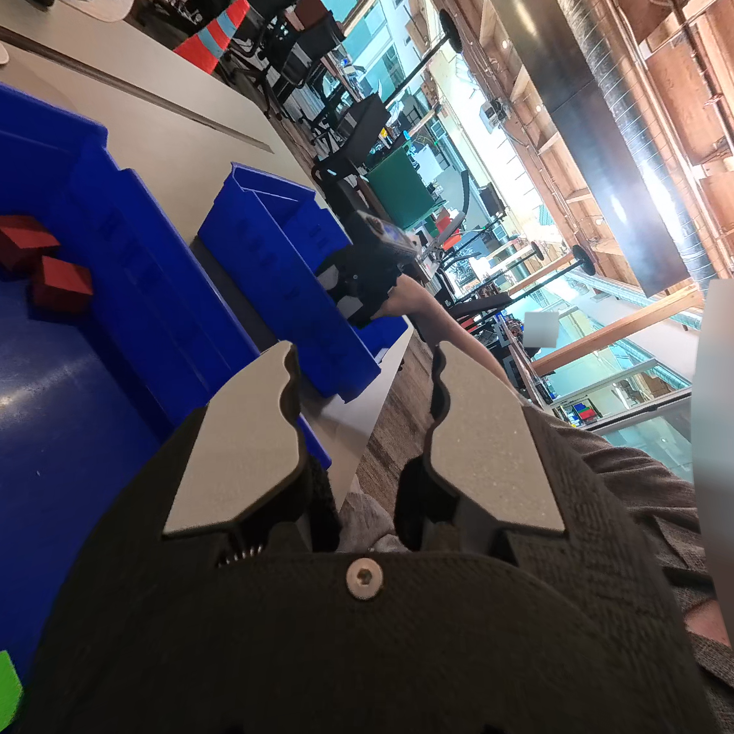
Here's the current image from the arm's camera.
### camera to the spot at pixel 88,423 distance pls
Roughly 20.4cm.

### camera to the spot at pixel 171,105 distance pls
Roughly 49.3cm.

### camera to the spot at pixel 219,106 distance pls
Roughly 63.5cm.

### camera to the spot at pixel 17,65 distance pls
Roughly 29.9cm.

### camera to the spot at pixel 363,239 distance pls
Roughly 30.7cm.

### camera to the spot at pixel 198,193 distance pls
Roughly 43.0cm.

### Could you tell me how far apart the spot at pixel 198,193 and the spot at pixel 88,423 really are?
Roughly 36.4cm.

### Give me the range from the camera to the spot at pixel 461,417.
Roughly 8.6cm.

